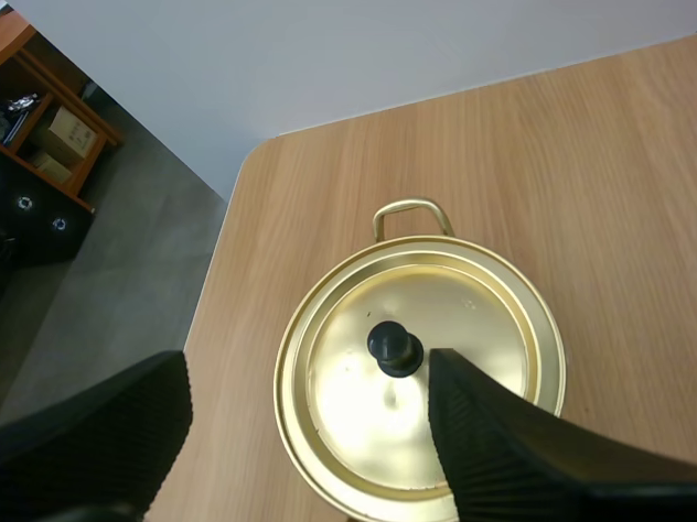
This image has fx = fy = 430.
How far does the spot at (365, 35) lie from the point of view of this shot? Report lengths in centimetres. Answer in a sentence.
Answer:
The spot at (365, 35) lies at roughly 40.8 cm from the camera.
How far do you reckon the knob at (394, 346) is from the spot at (38, 281)? Report lengths in centimetres. Answer in a sentence.
Answer:
A straight line from the knob at (394, 346) to the spot at (38, 281) would be 224.8 cm long.
Work out which of the spot at (386, 245) and the spot at (576, 39) is closer to the camera. Answer in a sentence.
Answer:
Of the spot at (386, 245) and the spot at (576, 39), the lower depth value goes to the spot at (386, 245).
What distance separates the knob at (394, 346) from the camera? Report lengths in centimetres. Answer in a sentence.
Answer:
The range from the camera to the knob at (394, 346) is 22.5 cm.
depth from camera for the spot at (339, 439)
Report lengths in centimetres. Answer in a sentence.
Answer:
The distance between the lens and the spot at (339, 439) is 24.5 cm.
Okay, the spot at (38, 281) versus the spot at (661, 416): which one's closer to the camera? Answer in a sentence.
Answer:
In this photo, of the spot at (38, 281) and the spot at (661, 416), the one closer to the camera is the spot at (661, 416).
